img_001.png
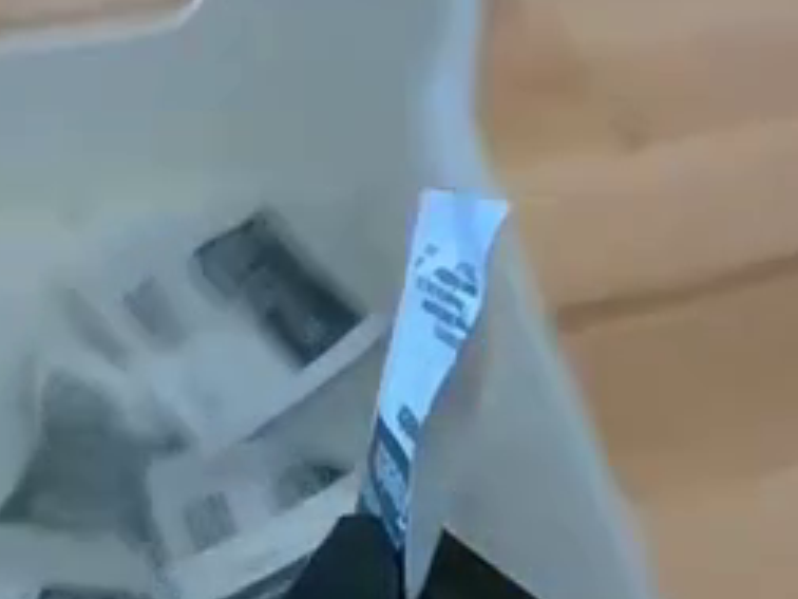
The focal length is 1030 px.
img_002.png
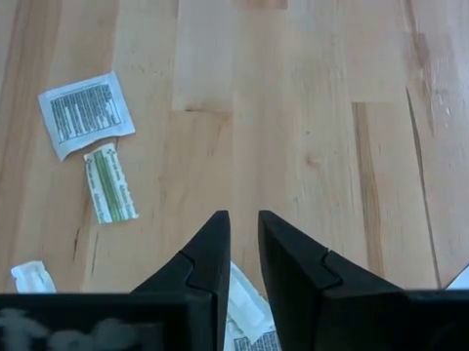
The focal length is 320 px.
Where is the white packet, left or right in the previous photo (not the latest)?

left

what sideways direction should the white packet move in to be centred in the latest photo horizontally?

right

